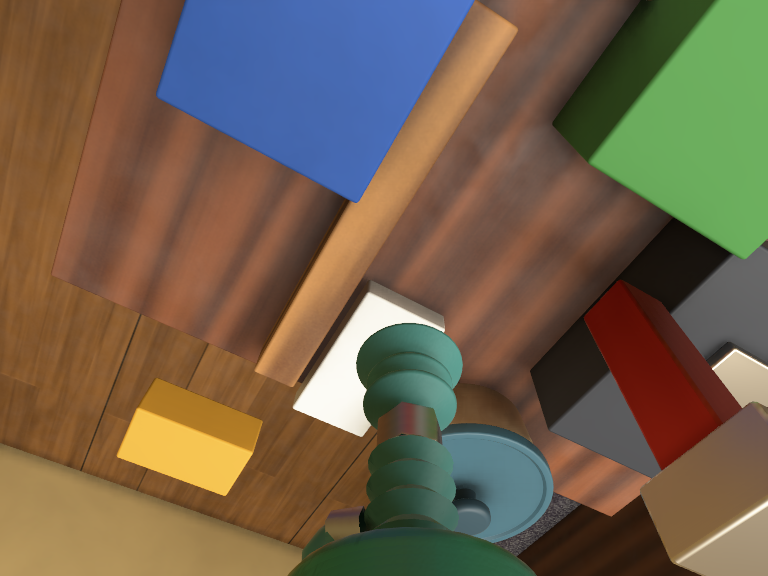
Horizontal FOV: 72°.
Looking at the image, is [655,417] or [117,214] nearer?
[655,417]

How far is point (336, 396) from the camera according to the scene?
15.14 inches

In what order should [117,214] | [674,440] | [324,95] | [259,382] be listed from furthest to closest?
[259,382] → [117,214] → [324,95] → [674,440]

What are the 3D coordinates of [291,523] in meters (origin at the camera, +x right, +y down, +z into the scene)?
(-0.312, 0.793, 1.767)

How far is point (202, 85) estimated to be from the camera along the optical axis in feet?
0.734

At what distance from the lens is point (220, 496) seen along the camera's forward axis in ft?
5.591

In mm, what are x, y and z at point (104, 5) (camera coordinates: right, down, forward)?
(-517, -523, 970)

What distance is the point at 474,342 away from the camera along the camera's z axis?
377mm

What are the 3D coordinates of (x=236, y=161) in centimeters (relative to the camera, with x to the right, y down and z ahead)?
(-8.8, -7.5, 31.3)

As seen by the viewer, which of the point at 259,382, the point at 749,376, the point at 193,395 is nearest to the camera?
the point at 749,376

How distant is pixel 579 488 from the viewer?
45.6cm

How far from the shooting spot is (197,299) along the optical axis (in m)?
0.365

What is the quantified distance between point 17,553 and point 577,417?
1.678 meters

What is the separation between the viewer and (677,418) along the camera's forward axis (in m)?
0.205

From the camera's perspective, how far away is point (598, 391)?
319 mm

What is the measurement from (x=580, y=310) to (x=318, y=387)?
0.630 feet

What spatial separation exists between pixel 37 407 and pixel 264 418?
66.0 centimetres

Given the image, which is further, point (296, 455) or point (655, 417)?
point (296, 455)

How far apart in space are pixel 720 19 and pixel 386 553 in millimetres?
236

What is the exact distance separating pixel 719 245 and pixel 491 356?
0.169 m

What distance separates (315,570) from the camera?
0.066 m

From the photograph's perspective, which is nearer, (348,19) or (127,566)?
(348,19)

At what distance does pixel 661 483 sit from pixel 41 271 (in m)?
1.443
